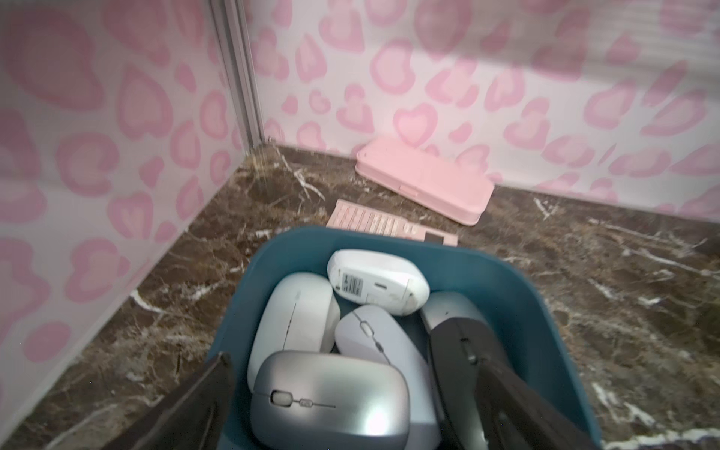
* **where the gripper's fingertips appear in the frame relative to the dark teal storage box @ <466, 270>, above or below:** Below.
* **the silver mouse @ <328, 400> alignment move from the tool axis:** 1.5 cm left, 8.8 cm down.
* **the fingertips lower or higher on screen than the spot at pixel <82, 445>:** Higher.
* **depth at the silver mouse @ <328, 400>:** 17.0 cm.
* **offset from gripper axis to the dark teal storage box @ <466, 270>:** 11.6 cm right, 6.6 cm down.
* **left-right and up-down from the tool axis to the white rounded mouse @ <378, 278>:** 2.5 cm right, 5.8 cm down.
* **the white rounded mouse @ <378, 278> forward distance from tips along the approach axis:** 12.2 cm.
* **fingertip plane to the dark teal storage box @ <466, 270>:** 14.5 cm.
